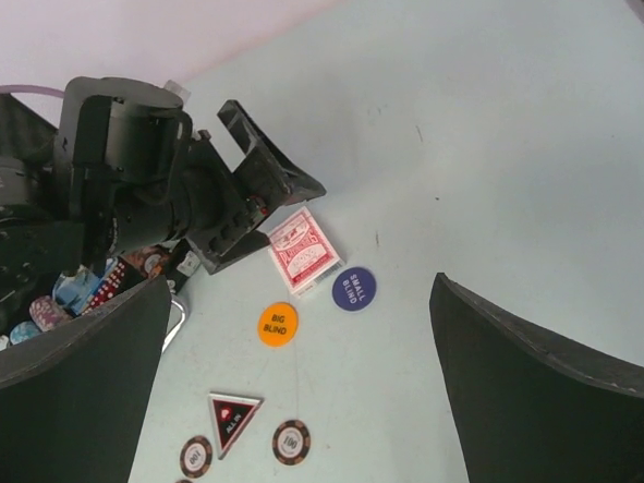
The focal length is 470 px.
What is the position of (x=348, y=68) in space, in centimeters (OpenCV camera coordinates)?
(3.6, -24.1, 65.3)

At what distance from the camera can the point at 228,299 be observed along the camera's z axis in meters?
0.559

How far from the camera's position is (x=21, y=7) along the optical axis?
0.683 m

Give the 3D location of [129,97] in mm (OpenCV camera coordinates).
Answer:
(-115, -86, 274)

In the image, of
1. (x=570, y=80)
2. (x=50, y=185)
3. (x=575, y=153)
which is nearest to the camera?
(x=50, y=185)

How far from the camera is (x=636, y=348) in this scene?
369 mm

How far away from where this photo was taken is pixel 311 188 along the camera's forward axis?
42.5 centimetres

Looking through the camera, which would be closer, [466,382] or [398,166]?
[466,382]

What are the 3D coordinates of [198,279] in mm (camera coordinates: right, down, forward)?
(-157, 49, 594)

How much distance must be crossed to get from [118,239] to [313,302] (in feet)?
0.806

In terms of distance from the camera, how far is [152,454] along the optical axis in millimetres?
508

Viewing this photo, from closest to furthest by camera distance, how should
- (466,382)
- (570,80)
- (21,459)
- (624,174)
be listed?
(21,459) → (466,382) → (624,174) → (570,80)

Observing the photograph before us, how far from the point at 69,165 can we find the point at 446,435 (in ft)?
1.153

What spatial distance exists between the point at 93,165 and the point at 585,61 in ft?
1.617

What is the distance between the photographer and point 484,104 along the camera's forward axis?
1.743 ft

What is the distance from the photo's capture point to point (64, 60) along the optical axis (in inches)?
30.28

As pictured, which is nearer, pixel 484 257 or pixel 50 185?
pixel 50 185

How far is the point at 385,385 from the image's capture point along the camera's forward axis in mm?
436

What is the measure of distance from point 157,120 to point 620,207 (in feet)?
1.282

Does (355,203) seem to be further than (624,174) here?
Yes

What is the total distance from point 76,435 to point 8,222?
0.219 meters

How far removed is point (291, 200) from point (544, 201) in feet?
0.801

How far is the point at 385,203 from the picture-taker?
526mm
